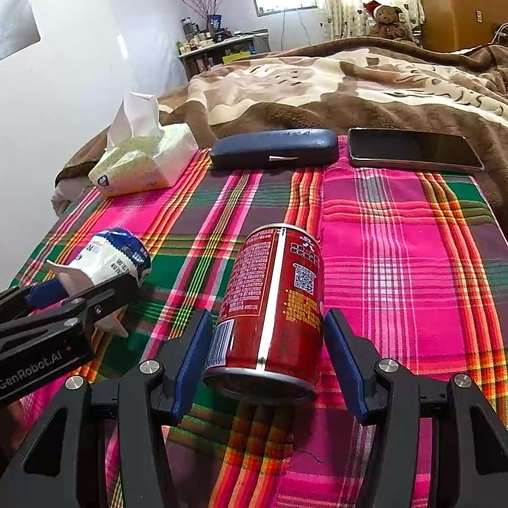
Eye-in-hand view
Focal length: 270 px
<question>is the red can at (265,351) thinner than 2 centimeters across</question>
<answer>no</answer>
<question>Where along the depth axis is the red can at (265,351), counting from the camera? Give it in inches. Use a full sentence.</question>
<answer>The red can at (265,351) lies at roughly 3.7 inches from the camera.</answer>
